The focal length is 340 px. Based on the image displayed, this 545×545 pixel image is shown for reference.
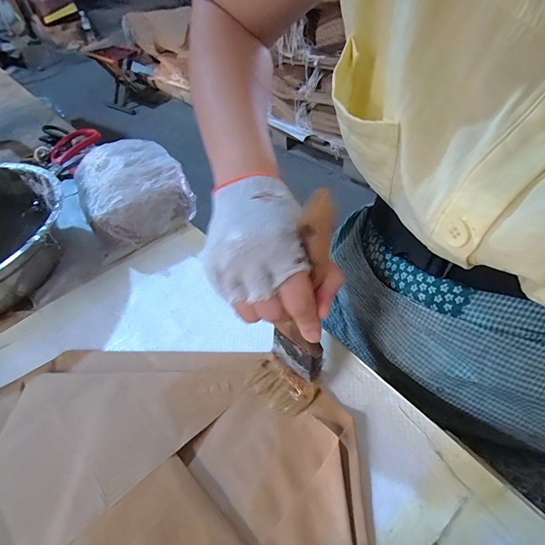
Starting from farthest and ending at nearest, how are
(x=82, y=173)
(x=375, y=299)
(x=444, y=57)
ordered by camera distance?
(x=82, y=173)
(x=375, y=299)
(x=444, y=57)

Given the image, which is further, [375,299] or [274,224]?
[375,299]

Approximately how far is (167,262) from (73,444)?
19.2cm

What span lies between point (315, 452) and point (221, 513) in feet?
0.241

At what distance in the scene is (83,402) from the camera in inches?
10.69

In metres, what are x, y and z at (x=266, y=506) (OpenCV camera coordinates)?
(-0.004, 0.154, 0.225)

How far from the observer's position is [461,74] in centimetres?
17.3

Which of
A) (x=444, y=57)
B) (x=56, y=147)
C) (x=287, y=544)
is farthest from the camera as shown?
(x=56, y=147)

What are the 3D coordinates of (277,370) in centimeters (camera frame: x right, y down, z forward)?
(0.4, 8.1, 28.4)

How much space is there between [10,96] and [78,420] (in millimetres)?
784

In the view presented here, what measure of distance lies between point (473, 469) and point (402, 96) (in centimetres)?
24.4

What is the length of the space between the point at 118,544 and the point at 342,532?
13.6cm

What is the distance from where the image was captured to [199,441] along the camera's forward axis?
0.830 feet

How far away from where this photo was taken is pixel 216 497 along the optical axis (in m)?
0.229

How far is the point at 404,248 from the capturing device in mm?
293

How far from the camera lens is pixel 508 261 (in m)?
0.168

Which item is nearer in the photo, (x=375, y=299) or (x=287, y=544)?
(x=287, y=544)

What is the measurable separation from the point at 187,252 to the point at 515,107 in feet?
1.033

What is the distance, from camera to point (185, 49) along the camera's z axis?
205.2 cm

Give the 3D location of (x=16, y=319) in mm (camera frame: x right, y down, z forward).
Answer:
(-253, 47, 339)

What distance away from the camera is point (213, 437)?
0.256m

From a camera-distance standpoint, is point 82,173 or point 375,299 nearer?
point 375,299

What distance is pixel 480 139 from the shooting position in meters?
0.173
